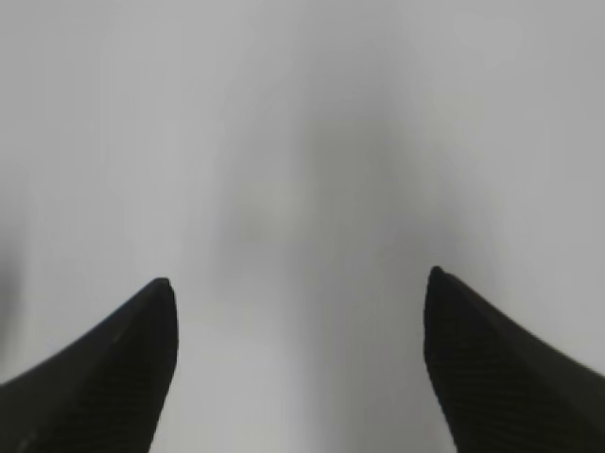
Operator: camera to point (457, 186) distance pls
Roughly is fine.
Robot: In this image, the depth of point (457, 186) is roughly 24 cm.
Operator: please estimate depth for point (94, 141)
Roughly is fine.
Robot: Looking through the camera, point (94, 141) is about 25 cm away.
Operator: depth from camera for point (470, 222)
Roughly is fine.
Robot: Looking through the camera, point (470, 222) is about 23 cm away.
Operator: What is the depth value of point (120, 403)? Roughly is fine.
Robot: Measured from the camera, point (120, 403) is 9 cm away.
Operator: Estimate the distance between the camera and point (13, 208). Roughly is fine.
Robot: The distance from the camera to point (13, 208) is 24 cm.
Operator: Please report the distance between the lens and point (513, 236). Roughly is fine.
Robot: The estimated depth of point (513, 236) from the camera is 23 cm.
Operator: need distance point (94, 141) to point (120, 403)
Roughly is fine.
Robot: Going straight from point (94, 141) to point (120, 403) covers 19 cm.
